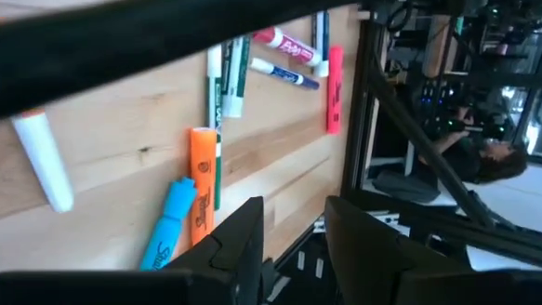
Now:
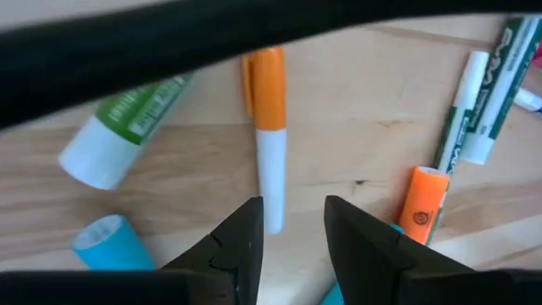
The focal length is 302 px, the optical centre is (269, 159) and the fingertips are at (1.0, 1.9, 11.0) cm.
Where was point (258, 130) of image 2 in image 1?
[14, 120]
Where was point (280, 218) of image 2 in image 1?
[68, 196]
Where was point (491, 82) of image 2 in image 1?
[229, 55]
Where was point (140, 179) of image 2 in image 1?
out of view
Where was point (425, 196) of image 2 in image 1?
[203, 150]
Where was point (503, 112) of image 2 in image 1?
[241, 76]
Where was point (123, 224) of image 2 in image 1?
out of view
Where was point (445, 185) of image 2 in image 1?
[215, 138]
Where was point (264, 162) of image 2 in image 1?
[31, 149]
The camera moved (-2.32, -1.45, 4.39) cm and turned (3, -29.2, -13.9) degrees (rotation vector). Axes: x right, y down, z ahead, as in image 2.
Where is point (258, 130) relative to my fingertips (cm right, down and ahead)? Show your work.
Match in image 1: (14, 120)
Lens distortion: small, but there's too little parallax to triangulate reliably
Depth by eye ≈ 11.8 cm
Right of the camera = (x − centre x) × depth ÷ focal length = (258 − 269) × 11.8 ÷ 302 = -0.4 cm
Down from the camera = (y − centre y) × depth ÷ focal length = (130 − 159) × 11.8 ÷ 302 = -1.1 cm
From the fingertips = (right, down, depth) − fingertips = (-0.4, -1.1, 11.8) − (1.0, 1.9, 11.0) = (-1.4, -3.0, 0.8) cm
Between the fingers? no
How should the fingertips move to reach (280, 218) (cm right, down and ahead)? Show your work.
Match in image 1: (68, 196)
Lens distortion: small
Without the rotation = (68, 196) rotated by (-3, 29.2, 13.9) degrees = (240, 180)
Parallax in x = 240 − 280 = -40 px
Pixels from centre = 240 − 269 = -29 px
Depth = (focal length × move right − pixels from centre × move ahead) ÷ parallax = (302 × (-2.32) − (-29) × 4.39) ÷ (-40) = (-700.64 − (-127.31)) ÷ (-40) = -573.33 ÷ (-40) = 14.3 cm
Right of the camera = (x − centre x) × depth ÷ focal length = (280 − 269) × 14.3 ÷ 302 = 0.5 cm
Down from the camera = (y − centre y) × depth ÷ focal length = (218 − 159) × 14.3 ÷ 302 = 2.8 cm
From the fingertips = (right, down, depth) − fingertips = (0.5, 2.8, 14.3) − (1.0, 1.9, 11.0) = (-0.5, 0.9, 3.3) cm
Between the fingers? no
